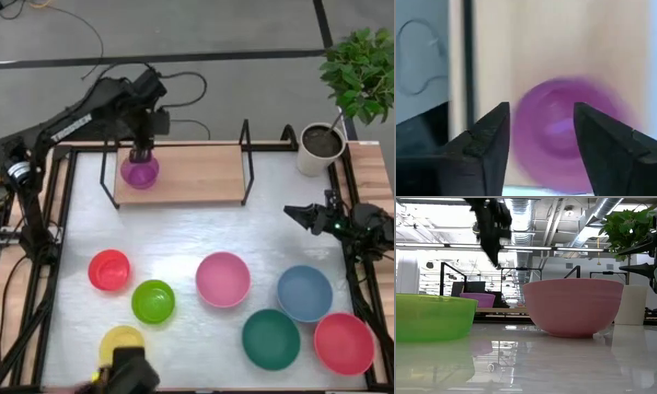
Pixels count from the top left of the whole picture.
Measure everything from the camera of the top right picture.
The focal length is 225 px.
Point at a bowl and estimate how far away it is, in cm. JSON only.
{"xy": [565, 123], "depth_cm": 25.3}
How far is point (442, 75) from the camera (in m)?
1.208
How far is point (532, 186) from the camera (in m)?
0.268
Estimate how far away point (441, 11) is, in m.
1.176
